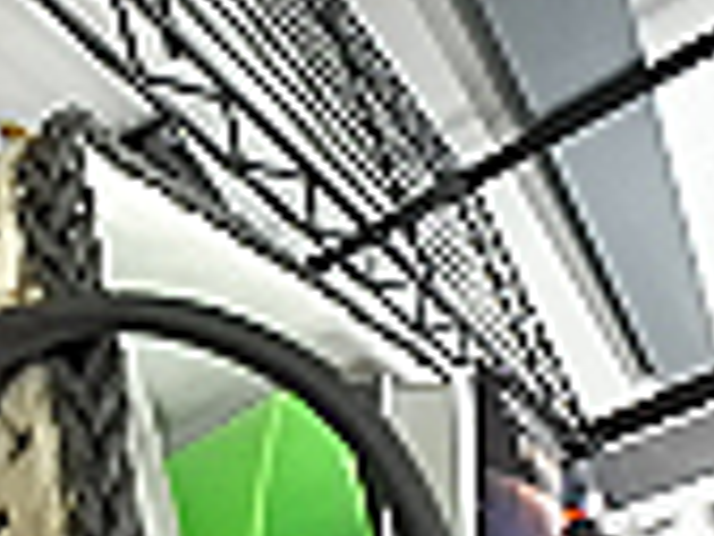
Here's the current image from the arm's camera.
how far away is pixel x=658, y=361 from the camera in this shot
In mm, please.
1424 millimeters.
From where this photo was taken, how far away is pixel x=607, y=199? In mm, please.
1019 millimeters.
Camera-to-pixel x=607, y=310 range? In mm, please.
1271 millimeters.
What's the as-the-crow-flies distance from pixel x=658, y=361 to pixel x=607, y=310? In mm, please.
230 millimeters.
